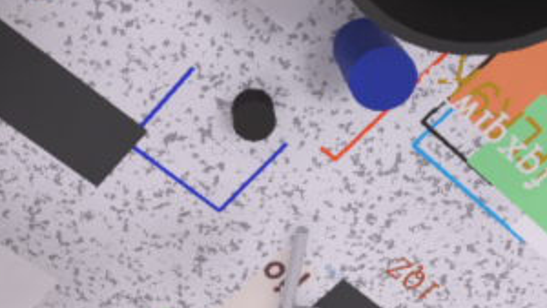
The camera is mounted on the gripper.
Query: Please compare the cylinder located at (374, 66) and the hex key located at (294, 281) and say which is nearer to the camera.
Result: The cylinder
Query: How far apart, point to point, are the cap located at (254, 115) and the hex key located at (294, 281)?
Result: Approx. 80 millimetres
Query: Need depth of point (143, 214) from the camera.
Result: Approx. 261 millimetres
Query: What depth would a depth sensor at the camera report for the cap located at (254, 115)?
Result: Approx. 231 millimetres
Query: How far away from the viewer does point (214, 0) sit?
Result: Approx. 226 millimetres
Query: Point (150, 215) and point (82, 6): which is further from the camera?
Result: Point (150, 215)
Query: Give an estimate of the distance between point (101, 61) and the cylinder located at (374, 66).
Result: Approx. 97 millimetres
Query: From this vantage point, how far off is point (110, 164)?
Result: Approx. 251 millimetres
